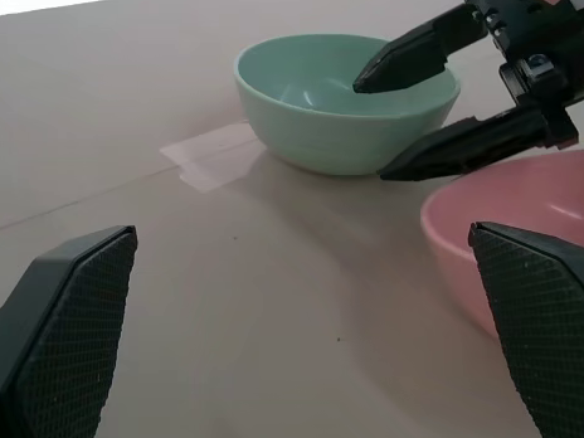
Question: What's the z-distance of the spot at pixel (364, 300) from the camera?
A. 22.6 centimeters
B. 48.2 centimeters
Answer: A

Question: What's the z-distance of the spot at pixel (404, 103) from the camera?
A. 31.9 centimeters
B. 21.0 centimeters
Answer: A

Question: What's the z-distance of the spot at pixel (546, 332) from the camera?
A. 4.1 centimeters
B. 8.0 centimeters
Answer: B

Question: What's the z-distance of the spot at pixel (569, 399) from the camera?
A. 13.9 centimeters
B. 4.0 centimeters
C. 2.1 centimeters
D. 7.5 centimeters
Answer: D

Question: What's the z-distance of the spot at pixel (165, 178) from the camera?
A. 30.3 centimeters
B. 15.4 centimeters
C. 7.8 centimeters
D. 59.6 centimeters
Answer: A

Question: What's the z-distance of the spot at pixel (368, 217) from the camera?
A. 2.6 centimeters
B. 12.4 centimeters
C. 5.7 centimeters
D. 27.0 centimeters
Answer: D

